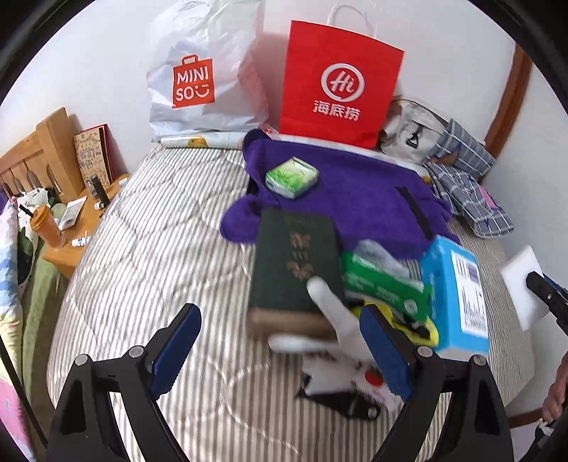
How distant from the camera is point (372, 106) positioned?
1.179 ft

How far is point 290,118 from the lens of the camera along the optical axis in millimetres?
408

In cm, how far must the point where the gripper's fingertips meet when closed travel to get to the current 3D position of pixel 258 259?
6.5

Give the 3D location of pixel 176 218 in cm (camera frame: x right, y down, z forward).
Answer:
(-14.9, -4.2, 28.4)

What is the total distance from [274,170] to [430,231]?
28.7 centimetres

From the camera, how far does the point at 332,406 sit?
16.9 cm

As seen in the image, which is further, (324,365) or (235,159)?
(235,159)

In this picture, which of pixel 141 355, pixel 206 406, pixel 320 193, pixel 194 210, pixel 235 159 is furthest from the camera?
pixel 235 159

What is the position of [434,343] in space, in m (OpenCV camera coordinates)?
(0.160, 0.099, 0.169)

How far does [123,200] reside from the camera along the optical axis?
29.5cm

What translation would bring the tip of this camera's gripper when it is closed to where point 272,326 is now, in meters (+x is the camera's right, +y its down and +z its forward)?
(-0.006, 0.025, 0.028)

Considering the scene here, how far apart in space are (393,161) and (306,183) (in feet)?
0.758

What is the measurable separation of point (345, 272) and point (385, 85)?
0.390m

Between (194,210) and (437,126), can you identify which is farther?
(437,126)

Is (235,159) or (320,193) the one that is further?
(235,159)

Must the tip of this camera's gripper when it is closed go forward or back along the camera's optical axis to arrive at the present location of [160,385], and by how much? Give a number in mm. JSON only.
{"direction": "back", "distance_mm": 70}

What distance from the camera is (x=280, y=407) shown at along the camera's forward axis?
16.6cm

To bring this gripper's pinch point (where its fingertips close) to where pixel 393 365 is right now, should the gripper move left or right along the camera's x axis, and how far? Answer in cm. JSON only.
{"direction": "right", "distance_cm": 4.6}

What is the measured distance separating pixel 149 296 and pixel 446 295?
0.340 metres

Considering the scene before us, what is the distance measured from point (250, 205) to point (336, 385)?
0.707 ft

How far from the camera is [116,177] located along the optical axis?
590 millimetres

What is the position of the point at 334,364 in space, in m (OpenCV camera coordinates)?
(0.048, 0.105, 0.172)

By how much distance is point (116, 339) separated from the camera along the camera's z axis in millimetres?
175

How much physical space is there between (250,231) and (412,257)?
9.28 inches

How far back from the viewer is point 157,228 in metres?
0.270

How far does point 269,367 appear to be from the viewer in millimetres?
190

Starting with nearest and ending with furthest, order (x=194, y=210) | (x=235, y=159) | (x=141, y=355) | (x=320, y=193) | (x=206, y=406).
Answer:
(x=141, y=355), (x=206, y=406), (x=194, y=210), (x=320, y=193), (x=235, y=159)
